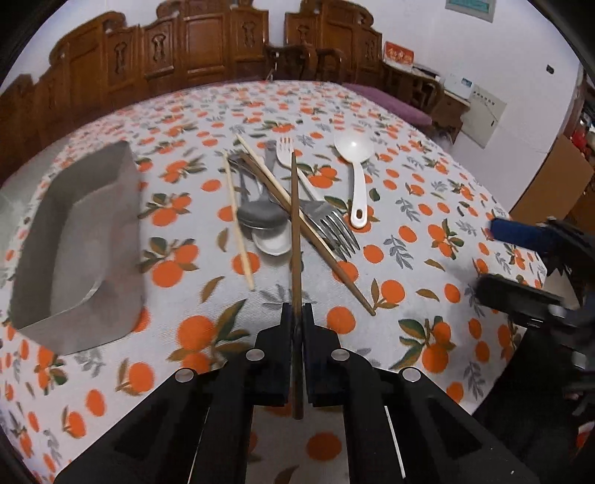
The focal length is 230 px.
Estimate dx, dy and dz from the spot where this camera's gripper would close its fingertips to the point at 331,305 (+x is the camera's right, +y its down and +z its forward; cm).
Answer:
(2.5, 0.2, 2.7)

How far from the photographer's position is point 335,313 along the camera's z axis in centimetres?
15.4

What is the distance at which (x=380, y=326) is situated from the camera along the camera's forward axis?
15.1 centimetres

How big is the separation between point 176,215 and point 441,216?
29.5 cm

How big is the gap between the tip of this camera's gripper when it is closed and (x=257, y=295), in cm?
3.8

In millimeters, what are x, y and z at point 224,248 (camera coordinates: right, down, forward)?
(-58, -4, 176)

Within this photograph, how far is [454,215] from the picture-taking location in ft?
0.807

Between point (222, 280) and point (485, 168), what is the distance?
6.017 feet

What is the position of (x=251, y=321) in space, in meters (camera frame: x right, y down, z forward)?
(-0.030, 0.045, 0.145)

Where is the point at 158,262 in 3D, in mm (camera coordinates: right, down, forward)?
(-111, 8, 160)

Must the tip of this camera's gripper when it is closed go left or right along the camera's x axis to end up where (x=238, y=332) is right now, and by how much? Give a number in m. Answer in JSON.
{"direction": "left", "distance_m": 0.037}

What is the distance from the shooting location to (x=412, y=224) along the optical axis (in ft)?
0.722

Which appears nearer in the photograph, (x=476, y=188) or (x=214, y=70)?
(x=476, y=188)

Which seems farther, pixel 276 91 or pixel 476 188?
pixel 276 91

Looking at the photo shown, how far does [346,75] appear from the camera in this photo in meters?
1.116

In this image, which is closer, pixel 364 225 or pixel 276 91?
pixel 364 225

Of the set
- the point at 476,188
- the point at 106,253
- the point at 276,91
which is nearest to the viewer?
the point at 106,253

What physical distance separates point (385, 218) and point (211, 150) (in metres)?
0.229

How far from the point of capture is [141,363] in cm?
11.3

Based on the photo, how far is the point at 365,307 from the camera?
159mm

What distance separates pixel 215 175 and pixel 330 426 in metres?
0.250

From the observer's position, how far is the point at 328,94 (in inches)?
19.72

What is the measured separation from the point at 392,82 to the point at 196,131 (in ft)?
4.771

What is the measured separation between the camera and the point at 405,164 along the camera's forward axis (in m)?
0.303

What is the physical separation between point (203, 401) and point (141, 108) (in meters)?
0.649

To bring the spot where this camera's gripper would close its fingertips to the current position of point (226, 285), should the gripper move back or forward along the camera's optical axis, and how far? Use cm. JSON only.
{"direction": "forward", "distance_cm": 2.7}

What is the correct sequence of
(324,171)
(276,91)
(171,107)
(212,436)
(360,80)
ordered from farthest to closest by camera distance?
(360,80) > (276,91) > (171,107) > (324,171) > (212,436)
